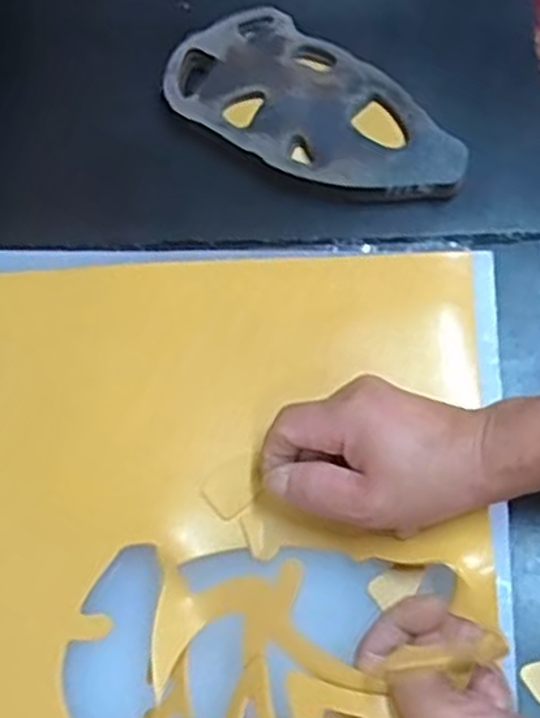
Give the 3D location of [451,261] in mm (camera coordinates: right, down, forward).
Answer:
(122, -66, 549)

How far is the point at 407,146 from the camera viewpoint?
0.591 meters

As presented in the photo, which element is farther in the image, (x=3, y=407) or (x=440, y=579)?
(x=3, y=407)

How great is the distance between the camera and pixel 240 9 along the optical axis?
661 mm

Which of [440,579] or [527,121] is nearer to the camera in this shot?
[440,579]

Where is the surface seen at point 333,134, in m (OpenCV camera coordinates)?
(0.046, -0.161, 0.599)

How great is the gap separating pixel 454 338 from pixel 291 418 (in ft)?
0.452

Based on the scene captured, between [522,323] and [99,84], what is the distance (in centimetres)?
36.4

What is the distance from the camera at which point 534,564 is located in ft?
1.660

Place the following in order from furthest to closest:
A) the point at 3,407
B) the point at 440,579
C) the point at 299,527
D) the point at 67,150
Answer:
the point at 67,150
the point at 3,407
the point at 299,527
the point at 440,579

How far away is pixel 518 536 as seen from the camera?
0.515 m

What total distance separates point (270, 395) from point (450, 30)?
33.7 centimetres

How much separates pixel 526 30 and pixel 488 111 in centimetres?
8.8

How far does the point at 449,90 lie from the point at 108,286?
0.293 m

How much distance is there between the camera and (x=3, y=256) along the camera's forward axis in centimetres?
59.0

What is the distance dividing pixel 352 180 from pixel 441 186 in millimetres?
62

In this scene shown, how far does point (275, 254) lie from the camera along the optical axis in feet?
1.883

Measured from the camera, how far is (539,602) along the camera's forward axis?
1.632ft

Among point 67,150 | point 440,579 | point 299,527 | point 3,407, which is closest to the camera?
point 440,579

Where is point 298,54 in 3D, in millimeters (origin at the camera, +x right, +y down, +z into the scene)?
(22, -228, 627)

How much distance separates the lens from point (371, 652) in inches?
15.88

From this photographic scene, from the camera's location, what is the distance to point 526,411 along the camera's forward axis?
1.422 ft

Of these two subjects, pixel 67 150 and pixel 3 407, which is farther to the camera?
pixel 67 150
